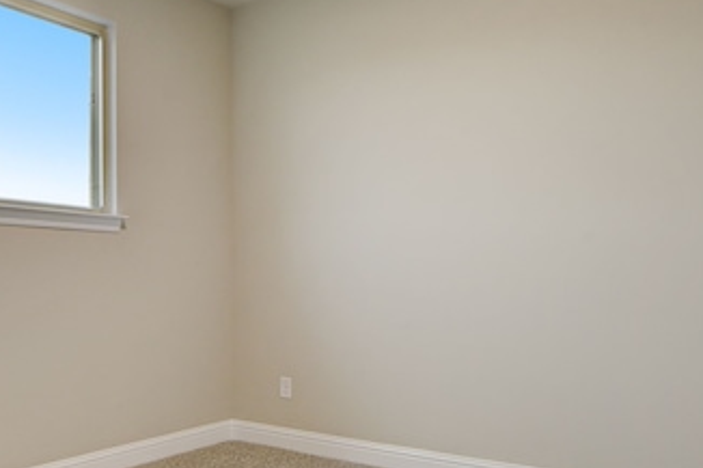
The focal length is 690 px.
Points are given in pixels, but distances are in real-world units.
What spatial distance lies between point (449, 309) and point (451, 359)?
0.24m

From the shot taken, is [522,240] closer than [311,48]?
Yes

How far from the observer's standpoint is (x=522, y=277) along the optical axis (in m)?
3.11

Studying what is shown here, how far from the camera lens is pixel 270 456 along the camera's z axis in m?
3.61

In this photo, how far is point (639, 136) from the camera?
2.88 metres

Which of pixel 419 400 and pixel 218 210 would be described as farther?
pixel 218 210

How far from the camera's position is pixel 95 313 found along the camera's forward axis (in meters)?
3.27

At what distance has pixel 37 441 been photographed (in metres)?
2.96

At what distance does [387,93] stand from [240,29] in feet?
3.72

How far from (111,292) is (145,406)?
2.08 feet

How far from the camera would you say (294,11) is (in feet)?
12.9

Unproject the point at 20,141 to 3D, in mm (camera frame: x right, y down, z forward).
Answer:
(-1516, -419, 3110)

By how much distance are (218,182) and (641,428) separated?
2550 mm

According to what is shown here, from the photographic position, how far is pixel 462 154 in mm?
3308

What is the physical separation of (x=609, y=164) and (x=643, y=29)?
21.6 inches

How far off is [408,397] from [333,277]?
2.48 feet

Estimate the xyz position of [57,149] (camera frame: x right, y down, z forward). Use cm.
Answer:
(-142, -40, 327)

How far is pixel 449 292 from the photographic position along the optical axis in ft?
10.8

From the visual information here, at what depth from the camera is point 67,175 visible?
3314mm

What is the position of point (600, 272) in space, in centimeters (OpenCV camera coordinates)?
(104, 17, 292)

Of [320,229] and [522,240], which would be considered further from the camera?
[320,229]
